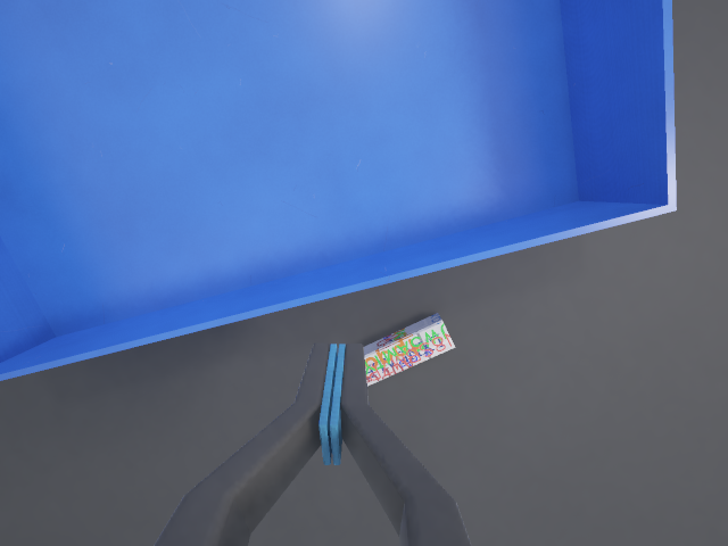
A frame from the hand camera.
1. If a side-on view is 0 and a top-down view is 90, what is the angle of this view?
75°
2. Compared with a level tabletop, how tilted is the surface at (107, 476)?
0°
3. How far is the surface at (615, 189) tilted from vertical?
0°
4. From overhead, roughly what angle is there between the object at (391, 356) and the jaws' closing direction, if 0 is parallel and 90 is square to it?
28°
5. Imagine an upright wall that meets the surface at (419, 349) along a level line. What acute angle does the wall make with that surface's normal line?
0°
